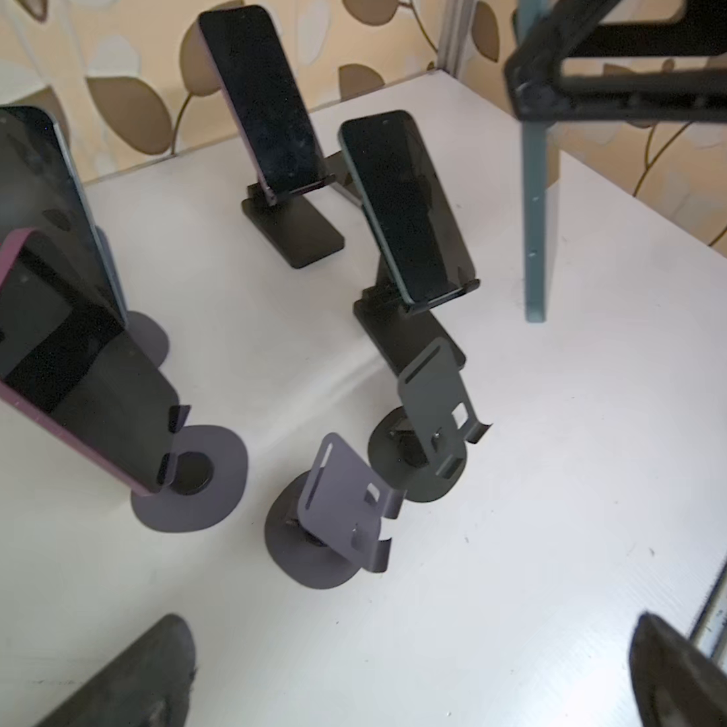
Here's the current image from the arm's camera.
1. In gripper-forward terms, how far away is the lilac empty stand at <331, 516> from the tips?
0.149 meters
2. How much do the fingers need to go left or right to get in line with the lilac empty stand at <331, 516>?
0.049 meters to the left
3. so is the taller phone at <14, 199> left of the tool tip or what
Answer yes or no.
Yes
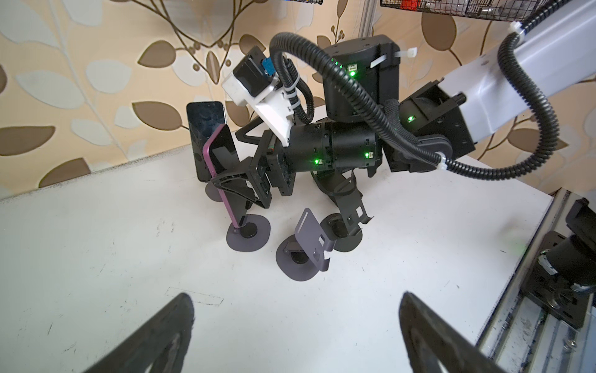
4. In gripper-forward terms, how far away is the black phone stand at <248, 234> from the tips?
0.256 meters
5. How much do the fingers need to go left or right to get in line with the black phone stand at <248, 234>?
0.089 meters to the left
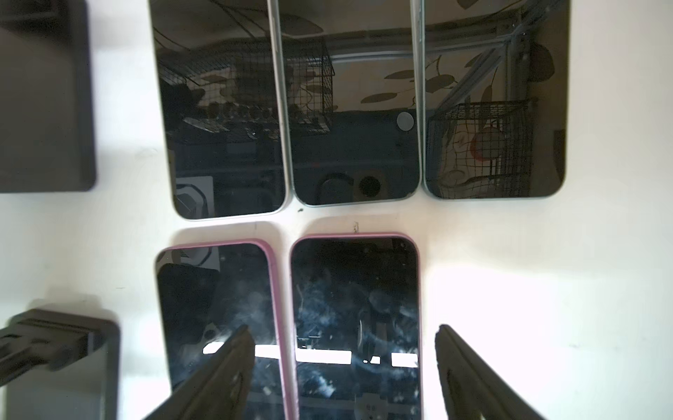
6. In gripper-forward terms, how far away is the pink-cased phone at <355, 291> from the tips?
0.035 meters
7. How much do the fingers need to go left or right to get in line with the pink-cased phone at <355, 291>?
0.007 meters to the right
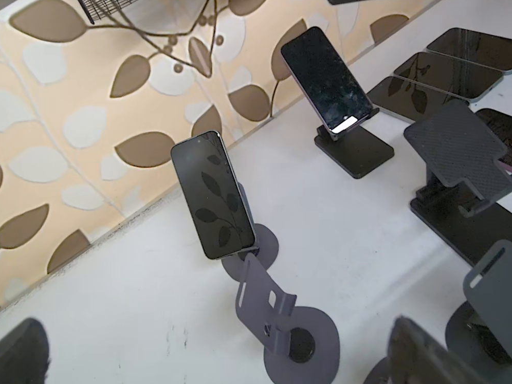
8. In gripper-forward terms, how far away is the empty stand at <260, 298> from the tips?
0.172 meters
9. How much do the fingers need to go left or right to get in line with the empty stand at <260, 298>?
0.042 meters to the right
